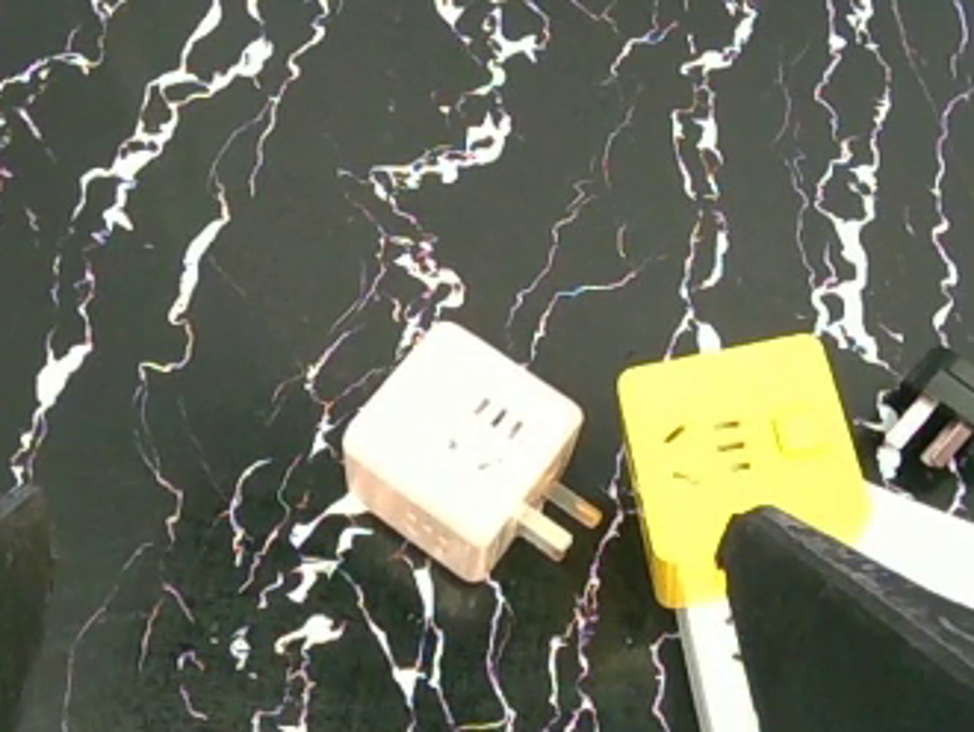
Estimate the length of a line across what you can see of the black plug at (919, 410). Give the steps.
Physical span ≈ 3.0 cm
Opposite edges: (897, 391), (962, 447)
Span in the image = √((962 - 897)² + (447 - 391)²) = 86 px
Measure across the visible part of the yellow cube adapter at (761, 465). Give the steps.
Physical span ≈ 6.0 cm
Opposite edges: (637, 490), (854, 447)
Span in the image = √((854 - 637)² + (490 - 447)²) = 221 px
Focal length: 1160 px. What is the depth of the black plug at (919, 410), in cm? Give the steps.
Distance from the camera = focal length · physical span / span in the image = 1160 · 3.0 / 86 = 40.5 cm
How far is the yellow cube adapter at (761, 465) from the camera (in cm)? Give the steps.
Distance from the camera = focal length · physical span / span in the image = 1160 · 6.0 / 221 = 31.5 cm
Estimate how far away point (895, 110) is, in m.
0.481
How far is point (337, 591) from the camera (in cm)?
39.3
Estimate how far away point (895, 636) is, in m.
0.101
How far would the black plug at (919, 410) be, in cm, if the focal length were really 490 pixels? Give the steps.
Distance from the camera = focal length · physical span / span in the image = 490 · 3.0 / 86 = 17.1 cm
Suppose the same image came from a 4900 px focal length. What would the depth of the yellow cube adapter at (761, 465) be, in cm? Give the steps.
Distance from the camera = focal length · physical span / span in the image = 4900 · 6.0 / 221 = 133.0 cm
